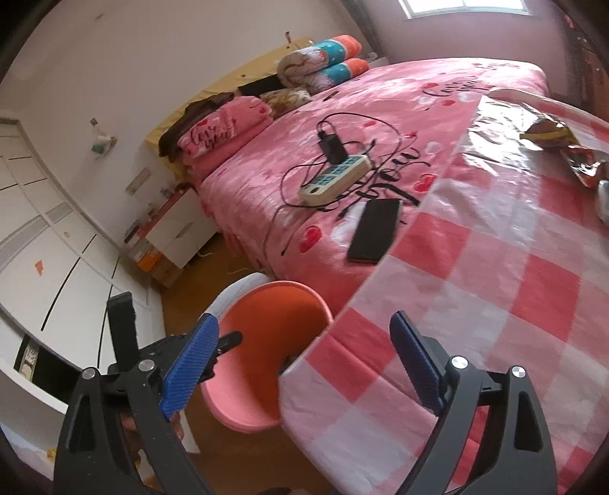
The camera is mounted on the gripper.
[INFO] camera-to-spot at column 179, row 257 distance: 5.3 feet
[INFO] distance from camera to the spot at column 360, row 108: 2.6 feet
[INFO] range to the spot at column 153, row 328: 4.2 feet
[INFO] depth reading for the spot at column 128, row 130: 4.3 feet
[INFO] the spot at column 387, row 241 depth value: 1.0 feet
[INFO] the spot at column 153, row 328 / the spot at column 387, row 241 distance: 5.3 feet
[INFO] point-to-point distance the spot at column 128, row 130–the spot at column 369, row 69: 6.9 feet
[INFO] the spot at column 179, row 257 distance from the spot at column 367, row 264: 5.5 feet
